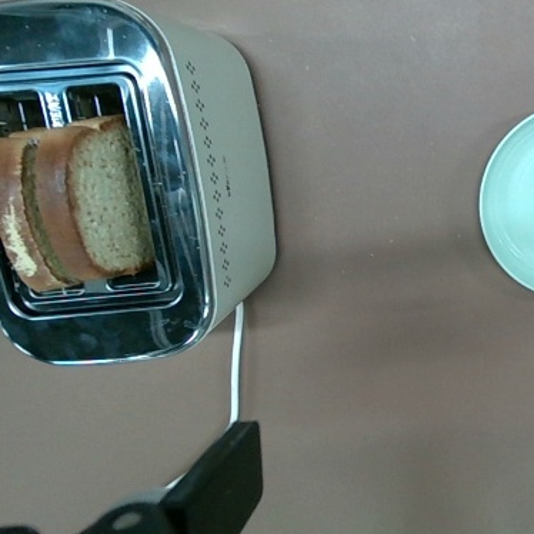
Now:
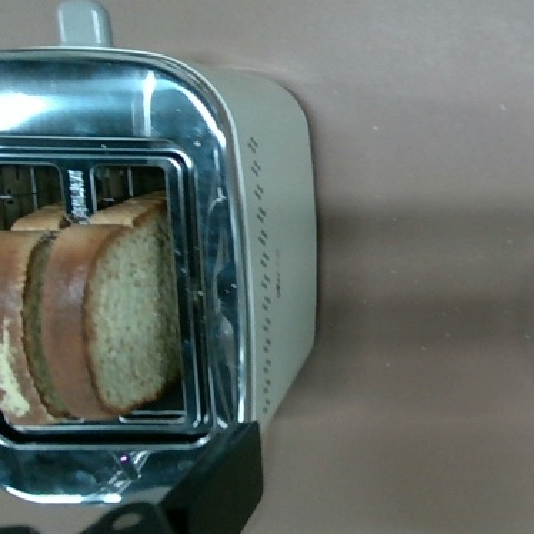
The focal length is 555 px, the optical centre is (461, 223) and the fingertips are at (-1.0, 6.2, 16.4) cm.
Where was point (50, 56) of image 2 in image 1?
[21, 5]
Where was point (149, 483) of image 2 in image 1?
[138, 340]
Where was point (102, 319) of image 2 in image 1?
[83, 195]
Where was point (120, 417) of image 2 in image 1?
[108, 284]
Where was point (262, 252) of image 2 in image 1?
[207, 153]
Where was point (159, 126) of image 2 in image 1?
[111, 50]
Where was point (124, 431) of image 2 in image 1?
[114, 299]
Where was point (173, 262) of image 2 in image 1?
[136, 160]
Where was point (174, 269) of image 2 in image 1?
[137, 165]
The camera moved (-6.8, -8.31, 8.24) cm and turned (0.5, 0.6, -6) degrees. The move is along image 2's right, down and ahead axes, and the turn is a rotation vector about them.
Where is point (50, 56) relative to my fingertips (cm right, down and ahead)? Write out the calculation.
Match in image 1: (21, 5)
Lens distortion: small
Corrected for the turn = (21, 5) rotated by (-0.5, -0.6, 6) degrees = (38, -36)
Parallax in y = -36 - 56 = -92 px
Pixels from centre = -36 - 223 = -259 px
Depth = (focal length * move down - pixels from centre * move ahead) / parallax = (555 * (-8.31) - (-259) * 8.24) / (-92) = (-4612.05 - (-2134.16)) / (-92) = -2477.89 / (-92) = 26.9 cm
Right of the camera ~ -20.1 cm
Down from the camera ~ -8.2 cm
From the fingertips = (right, down, depth) - fingertips = (-20.1, -8.2, 26.9) - (-1.0, 6.2, 16.4) = (-19.1, -14.4, 10.5) cm
Is that point where the fingertips would close? no
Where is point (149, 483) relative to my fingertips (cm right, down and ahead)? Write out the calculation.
Match in image 1: (138, 340)
Lens distortion: small
Corrected for the turn = (138, 340) rotated by (-0.5, -0.6, 6) degrees = (119, 311)
Parallax in y = 311 - 483 = -172 px
Pixels from centre = 311 - 223 = 88 px
Depth = (focal length * move down - pixels from centre * move ahead) / parallax = (555 * (-8.31) - 88 * 8.24) / (-172) = (-4612.05 - 725.12) / (-172) = -5337.17 / (-172) = 31.0 cm
Right of the camera ~ -17.7 cm
Down from the camera ~ 14.7 cm
From the fingertips = (right, down, depth) - fingertips = (-17.7, 14.7, 31.0) - (-1.0, 6.2, 16.4) = (-16.7, 8.5, 14.6) cm
Is that point where the fingertips would close? no
